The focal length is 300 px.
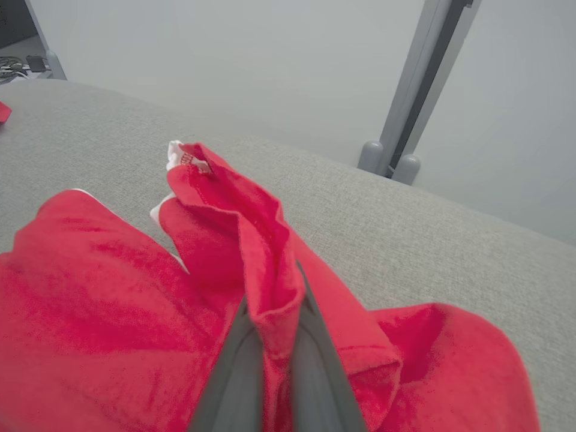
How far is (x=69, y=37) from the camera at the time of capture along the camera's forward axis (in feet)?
2.607

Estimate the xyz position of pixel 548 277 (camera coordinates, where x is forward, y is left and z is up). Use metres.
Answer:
(0.227, -0.197, -0.047)

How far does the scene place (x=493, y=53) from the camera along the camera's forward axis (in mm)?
438

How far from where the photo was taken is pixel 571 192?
488mm

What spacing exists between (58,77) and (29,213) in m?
0.949

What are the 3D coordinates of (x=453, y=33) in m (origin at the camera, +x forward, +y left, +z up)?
(0.454, -0.239, 0.264)

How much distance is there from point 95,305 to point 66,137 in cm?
26.1

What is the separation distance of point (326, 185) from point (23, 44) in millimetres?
2296

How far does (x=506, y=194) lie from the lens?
538mm

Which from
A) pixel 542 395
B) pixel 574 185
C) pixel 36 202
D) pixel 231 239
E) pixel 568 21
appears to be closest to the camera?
pixel 231 239

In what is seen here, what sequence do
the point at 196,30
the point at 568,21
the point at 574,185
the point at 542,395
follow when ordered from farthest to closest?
the point at 196,30 → the point at 574,185 → the point at 568,21 → the point at 542,395

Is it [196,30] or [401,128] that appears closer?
[401,128]

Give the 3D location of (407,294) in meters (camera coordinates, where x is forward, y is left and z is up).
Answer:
(0.193, -0.077, -0.051)

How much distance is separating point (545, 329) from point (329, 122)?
515mm

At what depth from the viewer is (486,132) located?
0.499 meters

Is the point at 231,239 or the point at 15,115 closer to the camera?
the point at 231,239

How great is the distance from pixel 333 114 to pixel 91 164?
0.462 meters

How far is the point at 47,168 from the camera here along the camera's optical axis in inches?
9.93

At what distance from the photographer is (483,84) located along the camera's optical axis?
46.3cm

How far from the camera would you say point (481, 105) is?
1.578 ft

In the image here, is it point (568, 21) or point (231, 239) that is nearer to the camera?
point (231, 239)

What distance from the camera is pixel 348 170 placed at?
0.327 meters
